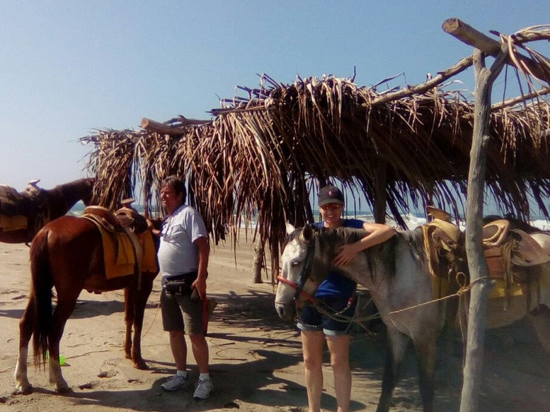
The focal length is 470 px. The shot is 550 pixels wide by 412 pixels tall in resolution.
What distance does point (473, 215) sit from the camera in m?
2.58

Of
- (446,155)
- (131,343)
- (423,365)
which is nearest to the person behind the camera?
(423,365)

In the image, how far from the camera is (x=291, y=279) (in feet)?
9.83

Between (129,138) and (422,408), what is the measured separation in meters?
4.51

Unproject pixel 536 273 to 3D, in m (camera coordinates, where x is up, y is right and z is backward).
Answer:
(-0.46, 1.79, -3.45)

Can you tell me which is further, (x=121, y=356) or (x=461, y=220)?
(x=461, y=220)

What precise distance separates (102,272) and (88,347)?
1182mm

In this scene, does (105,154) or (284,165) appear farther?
(105,154)

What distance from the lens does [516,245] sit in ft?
11.1

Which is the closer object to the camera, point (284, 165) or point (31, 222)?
point (284, 165)

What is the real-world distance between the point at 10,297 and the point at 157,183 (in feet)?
11.4

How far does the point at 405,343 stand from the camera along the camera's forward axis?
335 cm

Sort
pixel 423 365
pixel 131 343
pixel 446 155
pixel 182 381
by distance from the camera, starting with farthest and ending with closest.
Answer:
pixel 446 155
pixel 131 343
pixel 182 381
pixel 423 365

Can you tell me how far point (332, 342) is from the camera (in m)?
3.05

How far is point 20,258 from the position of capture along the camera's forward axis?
11.2m

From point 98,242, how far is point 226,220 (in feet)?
4.50

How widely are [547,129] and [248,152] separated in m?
3.00

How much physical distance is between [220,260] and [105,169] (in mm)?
6501

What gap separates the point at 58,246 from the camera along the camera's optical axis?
3681mm

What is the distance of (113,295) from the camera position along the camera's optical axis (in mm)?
7406

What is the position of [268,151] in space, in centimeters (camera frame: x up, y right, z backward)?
(49, -6, -422)

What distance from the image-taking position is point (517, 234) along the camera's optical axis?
3.45m

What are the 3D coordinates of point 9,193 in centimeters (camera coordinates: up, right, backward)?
(18, -373, -632)
